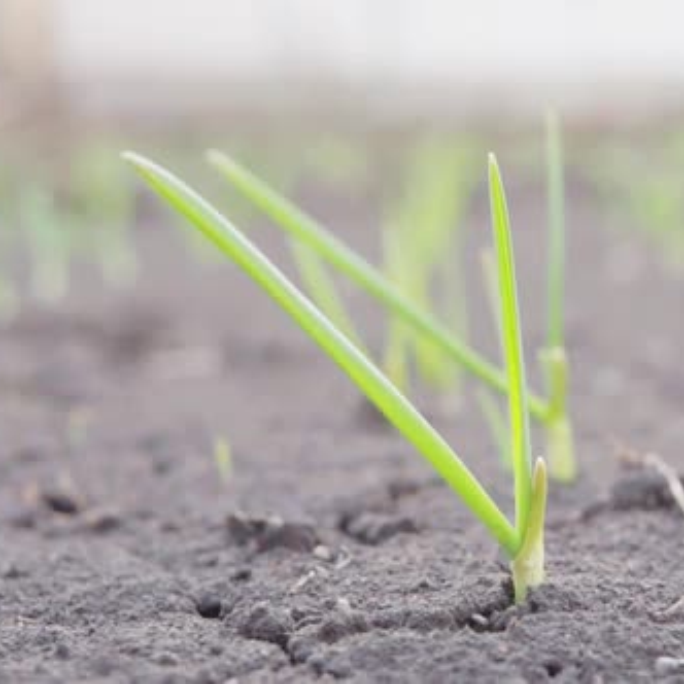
Estimate how far from the lens the thin green stalk seen at (x=518, y=411) is. Use cm. 42.2 cm.
If you stretched a string from the soil clod seen at (x=270, y=532) straight to the thin green stalk seen at (x=518, y=411), how long would it be, in cm? Straight line: 10.5 cm.
Which is closest to the camera between the soil clod seen at (x=270, y=532) and the green sprout seen at (x=388, y=392)? Pretty sure it's the green sprout.
Could you estimate how far pixel (x=645, y=514) is from the camera, in cm? About 52.0 cm.
What's the distance between the green sprout seen at (x=388, y=392) and pixel (x=645, y=514), in cm? That's roughly 13.3 cm.
